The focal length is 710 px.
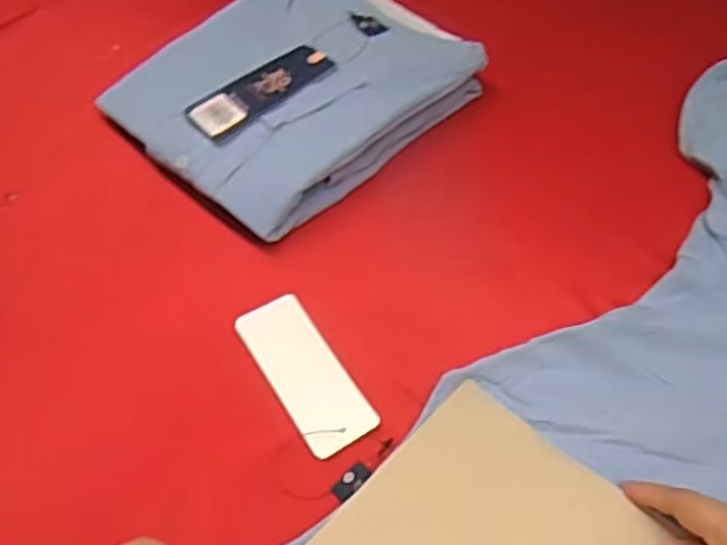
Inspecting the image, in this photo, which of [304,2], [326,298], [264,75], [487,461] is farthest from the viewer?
[304,2]

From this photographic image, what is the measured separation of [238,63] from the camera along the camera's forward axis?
0.598m

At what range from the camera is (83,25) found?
2.309 feet

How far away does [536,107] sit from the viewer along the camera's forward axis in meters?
0.624

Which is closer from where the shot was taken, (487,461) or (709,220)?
(487,461)

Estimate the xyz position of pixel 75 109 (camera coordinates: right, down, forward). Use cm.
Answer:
(-24.3, -13.5, 61.9)

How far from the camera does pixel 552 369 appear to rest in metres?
0.457

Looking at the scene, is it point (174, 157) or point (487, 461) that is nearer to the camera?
point (487, 461)

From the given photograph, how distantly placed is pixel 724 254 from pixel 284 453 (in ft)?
1.110

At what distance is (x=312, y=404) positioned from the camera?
1.490ft

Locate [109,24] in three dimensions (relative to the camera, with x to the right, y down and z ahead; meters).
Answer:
(-0.242, -0.234, 0.706)

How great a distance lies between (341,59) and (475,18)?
20.4 cm

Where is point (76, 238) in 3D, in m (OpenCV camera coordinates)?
(-0.211, -0.024, 0.529)

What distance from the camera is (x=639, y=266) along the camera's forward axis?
527mm

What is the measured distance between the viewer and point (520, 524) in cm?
39.6

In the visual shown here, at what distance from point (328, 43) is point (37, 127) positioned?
250 millimetres

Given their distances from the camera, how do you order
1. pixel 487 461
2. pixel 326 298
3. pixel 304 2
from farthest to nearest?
pixel 304 2 > pixel 326 298 > pixel 487 461

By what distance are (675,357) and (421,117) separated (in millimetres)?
264

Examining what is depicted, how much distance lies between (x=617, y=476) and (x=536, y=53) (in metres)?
0.430

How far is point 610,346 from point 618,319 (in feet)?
0.071

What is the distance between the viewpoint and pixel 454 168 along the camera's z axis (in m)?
0.591

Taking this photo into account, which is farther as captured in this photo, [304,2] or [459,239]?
[304,2]

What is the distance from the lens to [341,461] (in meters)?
0.432
